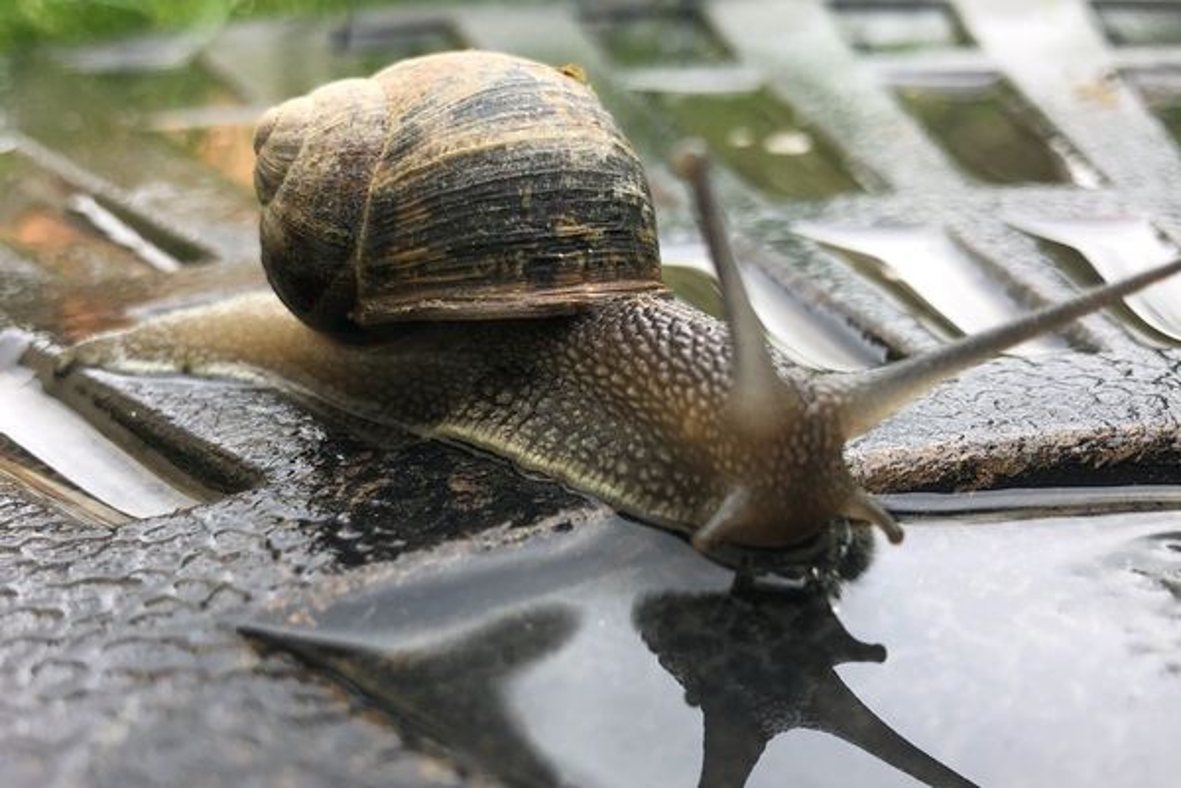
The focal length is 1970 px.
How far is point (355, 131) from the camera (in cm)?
15.5
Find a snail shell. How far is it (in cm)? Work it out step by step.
Location: (451, 197)
Edge pixels: (258, 194), (648, 197)
Apparent size = √((648 − 258)² + (197 − 194)²) = 390 px
True size ≈ 3.0 cm
Distance = focal length × true size / apparent size = 1970 × 3.0 / 390 = 15.2 cm
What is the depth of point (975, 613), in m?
0.126
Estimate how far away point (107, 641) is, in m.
0.122
